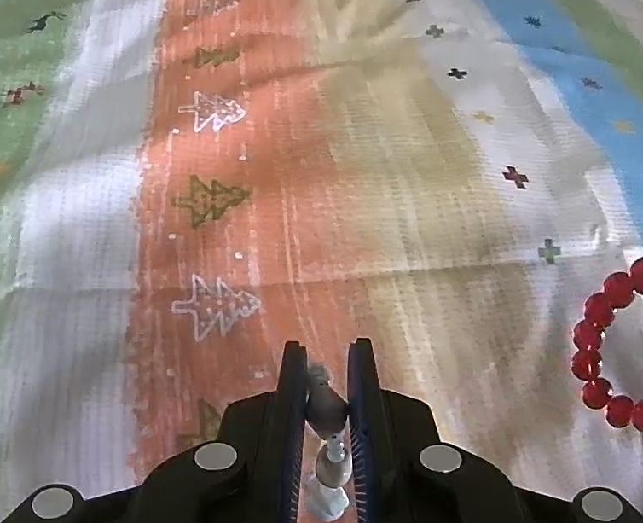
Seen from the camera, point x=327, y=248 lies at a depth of 27.6 centimeters.
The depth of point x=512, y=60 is 41.0 centimeters.
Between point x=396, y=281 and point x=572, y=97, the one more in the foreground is point x=396, y=281.
